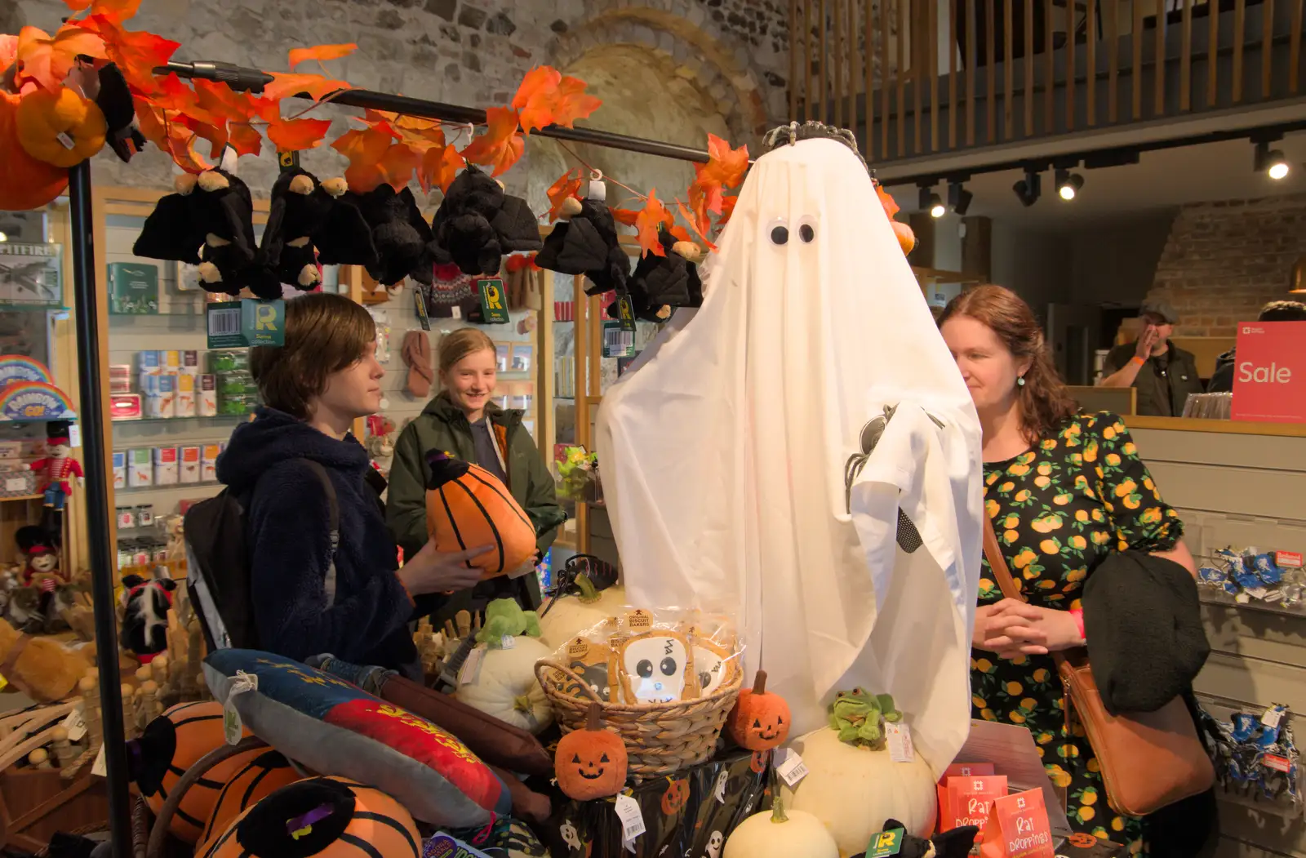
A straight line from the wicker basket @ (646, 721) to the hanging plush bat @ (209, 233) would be 3 feet long.
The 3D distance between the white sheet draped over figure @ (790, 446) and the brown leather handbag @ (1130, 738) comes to 3 feet.
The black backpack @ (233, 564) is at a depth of 6 feet.
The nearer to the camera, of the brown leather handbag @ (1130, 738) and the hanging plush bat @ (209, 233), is the hanging plush bat.
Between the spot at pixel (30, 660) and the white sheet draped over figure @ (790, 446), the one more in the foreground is the white sheet draped over figure @ (790, 446).
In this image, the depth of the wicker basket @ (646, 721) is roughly 6 feet.
